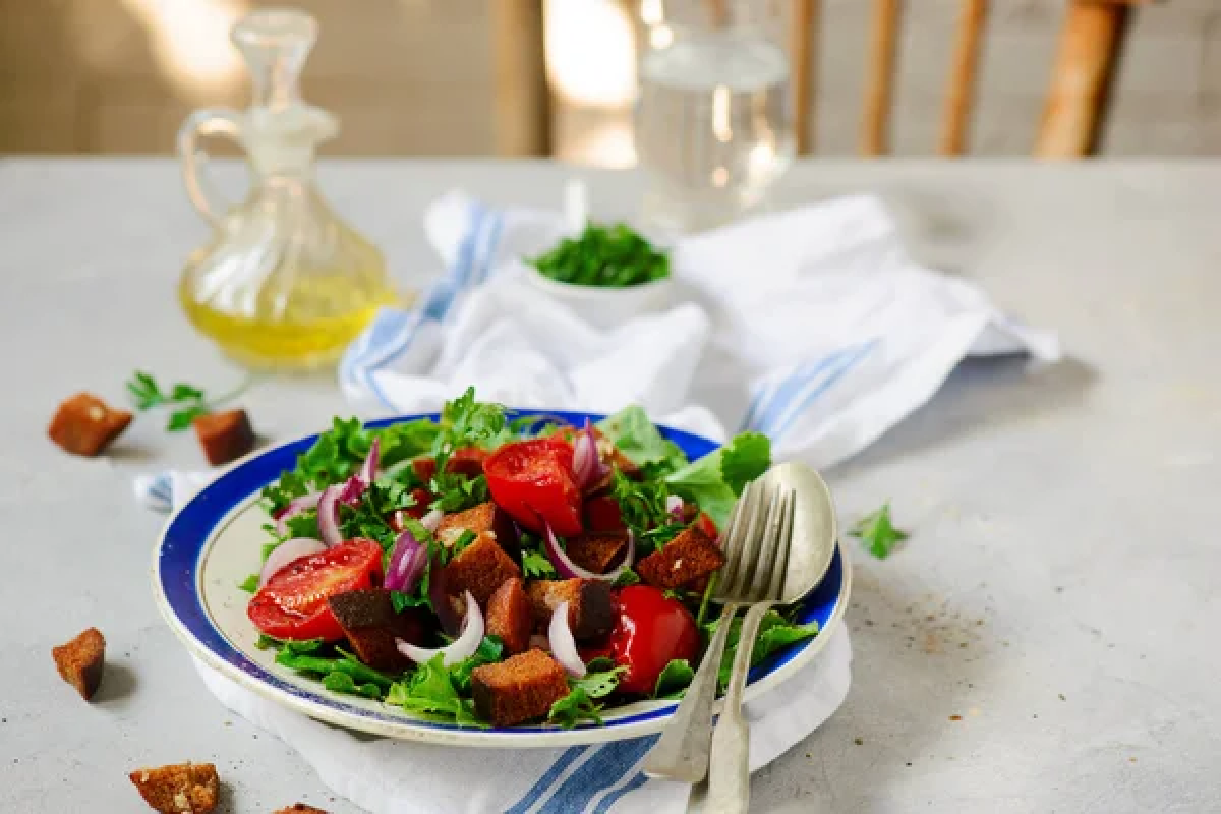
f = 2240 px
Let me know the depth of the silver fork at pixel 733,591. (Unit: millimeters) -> 818 millimetres.
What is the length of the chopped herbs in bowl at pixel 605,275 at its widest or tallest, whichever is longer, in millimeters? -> 68 millimetres.
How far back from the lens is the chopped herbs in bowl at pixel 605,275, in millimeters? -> 1064 millimetres.
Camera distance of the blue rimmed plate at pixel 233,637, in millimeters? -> 789 millimetres.
